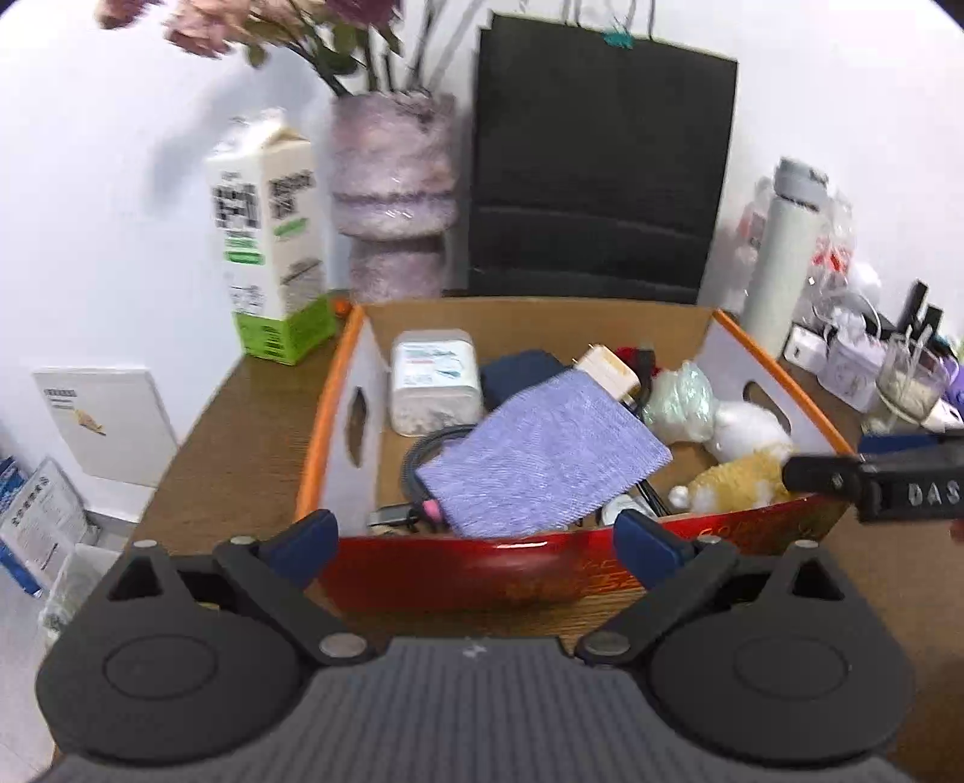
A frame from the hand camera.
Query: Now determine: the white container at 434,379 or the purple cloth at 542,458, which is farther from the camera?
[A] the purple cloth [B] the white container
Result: B
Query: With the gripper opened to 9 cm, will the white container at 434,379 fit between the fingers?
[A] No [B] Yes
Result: B
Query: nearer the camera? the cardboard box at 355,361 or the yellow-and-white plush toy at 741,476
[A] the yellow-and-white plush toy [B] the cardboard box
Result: A
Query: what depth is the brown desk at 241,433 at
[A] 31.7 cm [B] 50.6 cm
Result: A
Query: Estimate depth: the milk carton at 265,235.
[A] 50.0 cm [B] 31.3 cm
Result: B
